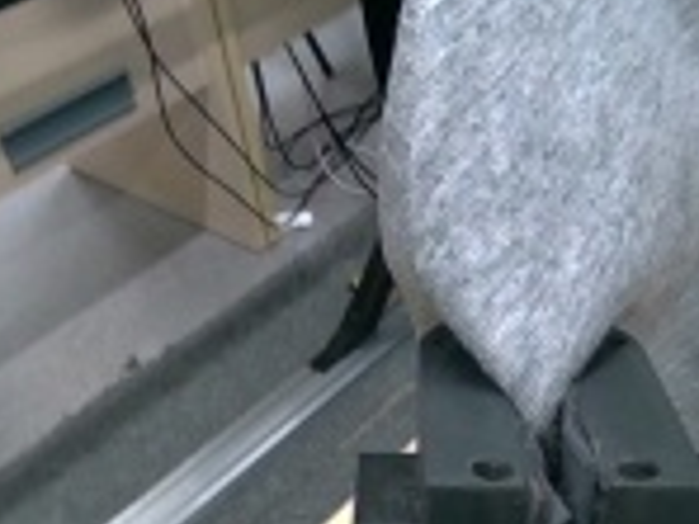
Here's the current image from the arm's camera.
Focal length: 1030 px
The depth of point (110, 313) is 5.5 ft.
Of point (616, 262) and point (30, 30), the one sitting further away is point (30, 30).
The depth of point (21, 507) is 4.5 ft.
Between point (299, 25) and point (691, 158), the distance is 5.4 ft.
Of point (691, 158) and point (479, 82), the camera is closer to point (479, 82).
